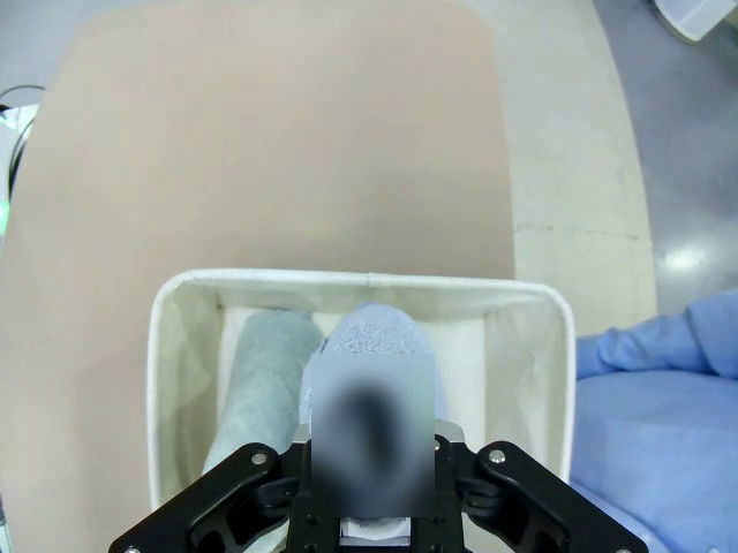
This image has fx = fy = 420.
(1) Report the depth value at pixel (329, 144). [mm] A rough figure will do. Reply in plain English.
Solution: Looking through the camera, pixel (329, 144) is about 417 millimeters away.
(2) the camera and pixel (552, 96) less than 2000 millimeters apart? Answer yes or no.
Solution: yes
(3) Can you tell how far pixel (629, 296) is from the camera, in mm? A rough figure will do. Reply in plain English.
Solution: From the lens, pixel (629, 296) is about 1405 millimeters away.
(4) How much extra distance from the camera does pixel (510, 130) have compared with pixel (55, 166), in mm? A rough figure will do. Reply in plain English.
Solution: Relative to pixel (55, 166), pixel (510, 130) is further back by 1050 millimeters.
